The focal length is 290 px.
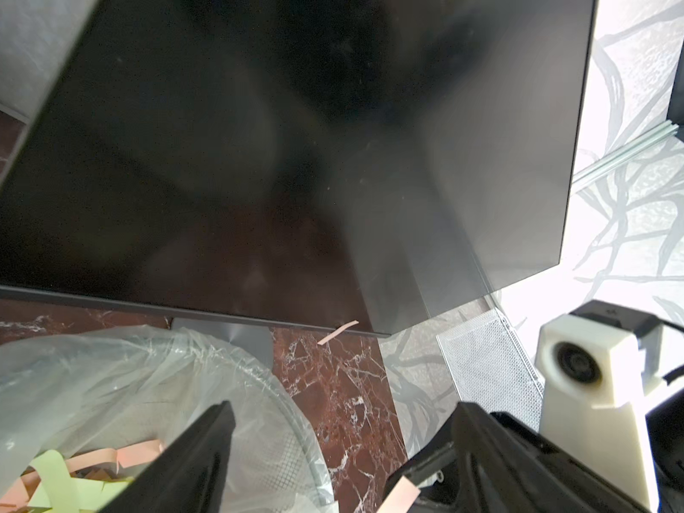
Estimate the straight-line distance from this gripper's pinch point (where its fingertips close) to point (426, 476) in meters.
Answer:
0.096

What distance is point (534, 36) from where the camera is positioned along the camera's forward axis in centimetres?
13.4

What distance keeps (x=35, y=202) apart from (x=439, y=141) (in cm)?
21.5

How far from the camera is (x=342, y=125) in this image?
14.8cm

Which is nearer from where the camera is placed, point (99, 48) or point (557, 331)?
point (99, 48)

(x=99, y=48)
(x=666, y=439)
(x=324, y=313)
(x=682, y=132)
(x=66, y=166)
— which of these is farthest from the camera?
(x=682, y=132)

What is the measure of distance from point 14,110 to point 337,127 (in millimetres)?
575

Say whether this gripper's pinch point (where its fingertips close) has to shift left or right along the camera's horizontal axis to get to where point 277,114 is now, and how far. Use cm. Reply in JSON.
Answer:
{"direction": "left", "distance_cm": 3.0}

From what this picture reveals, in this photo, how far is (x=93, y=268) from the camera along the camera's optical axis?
18.8 centimetres

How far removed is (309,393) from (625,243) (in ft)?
2.782

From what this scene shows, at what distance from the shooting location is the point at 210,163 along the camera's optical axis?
0.146 meters

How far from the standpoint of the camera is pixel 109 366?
147 millimetres

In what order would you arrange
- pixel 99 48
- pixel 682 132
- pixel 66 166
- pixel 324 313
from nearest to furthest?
1. pixel 99 48
2. pixel 66 166
3. pixel 324 313
4. pixel 682 132

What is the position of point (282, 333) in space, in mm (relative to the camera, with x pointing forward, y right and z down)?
(642, -132, 160)

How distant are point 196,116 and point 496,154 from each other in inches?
7.51

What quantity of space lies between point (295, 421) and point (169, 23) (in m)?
0.227

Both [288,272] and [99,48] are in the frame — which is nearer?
[99,48]

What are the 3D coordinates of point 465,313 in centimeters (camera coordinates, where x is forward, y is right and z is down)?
(90.1, 38.6, 16.7)

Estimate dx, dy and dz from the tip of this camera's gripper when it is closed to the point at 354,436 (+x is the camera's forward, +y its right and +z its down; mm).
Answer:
(572, 29, 340)

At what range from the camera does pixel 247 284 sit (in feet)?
0.874

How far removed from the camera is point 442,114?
160 mm

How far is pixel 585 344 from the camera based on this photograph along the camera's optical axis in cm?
13.2

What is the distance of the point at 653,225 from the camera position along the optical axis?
0.699 m

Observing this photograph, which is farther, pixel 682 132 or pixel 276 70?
pixel 682 132

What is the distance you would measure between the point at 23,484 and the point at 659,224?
3.754ft

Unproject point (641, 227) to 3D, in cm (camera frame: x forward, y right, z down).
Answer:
(71.2, 74.5, -6.7)

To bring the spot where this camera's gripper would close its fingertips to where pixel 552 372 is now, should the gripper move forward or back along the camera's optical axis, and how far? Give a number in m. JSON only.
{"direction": "forward", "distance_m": 0.054}
